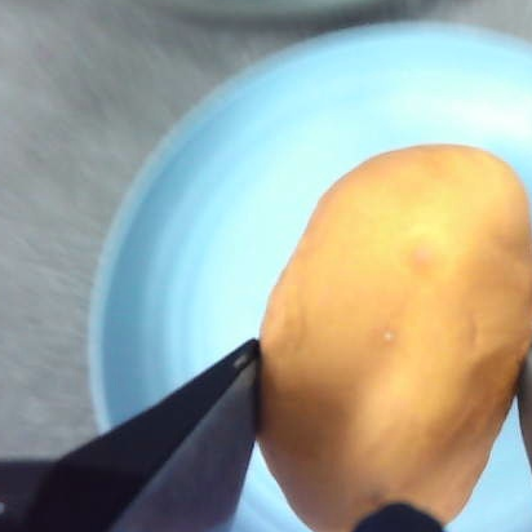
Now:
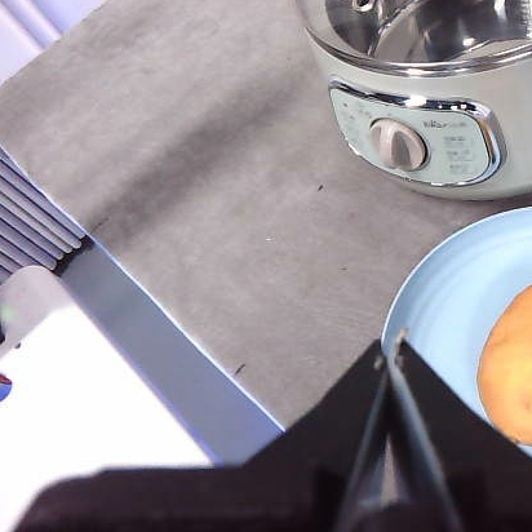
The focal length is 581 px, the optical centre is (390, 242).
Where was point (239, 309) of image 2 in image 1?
out of view
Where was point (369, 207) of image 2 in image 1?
[77, 34]
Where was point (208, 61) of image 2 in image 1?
out of view
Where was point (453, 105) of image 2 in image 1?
out of view
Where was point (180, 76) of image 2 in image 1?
out of view
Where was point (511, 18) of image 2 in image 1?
out of view
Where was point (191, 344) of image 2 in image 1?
out of view
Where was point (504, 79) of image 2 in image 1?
out of view
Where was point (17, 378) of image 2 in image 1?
out of view
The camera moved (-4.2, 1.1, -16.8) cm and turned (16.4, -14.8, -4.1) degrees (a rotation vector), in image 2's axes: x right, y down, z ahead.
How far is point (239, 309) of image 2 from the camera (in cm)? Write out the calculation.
Match in image 1: out of view, so can't triangulate
Depth ≈ 43.5 cm
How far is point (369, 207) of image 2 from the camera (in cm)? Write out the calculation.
Match in image 1: (77, 34)
Lens distortion: small
With the camera's turn undone = (77, 34) rotated by (-16.4, 14.8, 4.1) degrees = (270, 206)
Parallax in x = 270 − 369 = -99 px
Pixels from centre = 270 − 390 = -120 px
Depth = (focal length × move right − pixels from centre × move ahead) / parallax = (581 × (-4.2) − (-120) × (-16.8)) / (-99) = (-2440.2 − 2016) / (-99) = -4456.2 / (-99) = 45.0 cm
